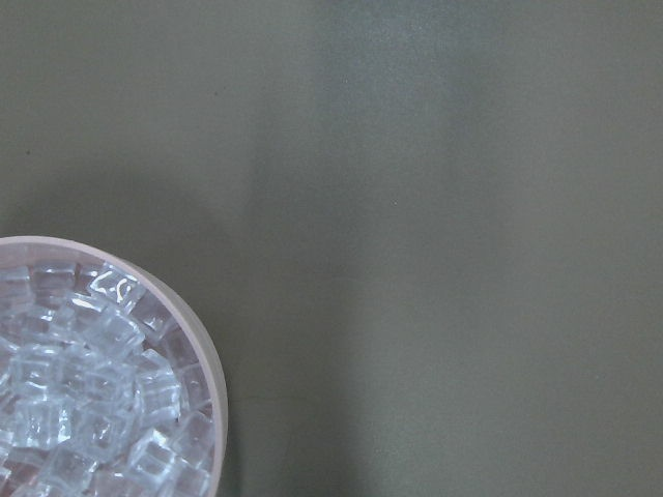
Not the pixel distance, the real one: how far is pixel [640, 359] from pixel [30, 317] (cm)? Tell me briefly.
Answer: Around 38.5 centimeters, point to point.
At what distance from the camera does pixel [474, 201] appear (cm)? Tell me briefly.
Answer: 32.2 centimeters or so.
For this photo, is pixel [136, 229] or pixel [30, 317] closer to the camera? Tell me briefly.
Answer: Looks like pixel [30, 317].
Pixel [193, 266] — depth (cm)? Tell me briefly.
Answer: 33.6 centimeters.
What is the Euclidean distance between pixel [474, 201] and pixel [136, 229] (cm)? Tell me briefly.
Answer: Estimated: 23.6 centimeters.
Say the depth of pixel [110, 215]. Measure in cm. Answer in a sentence.
Answer: It's about 34.1 centimeters away.
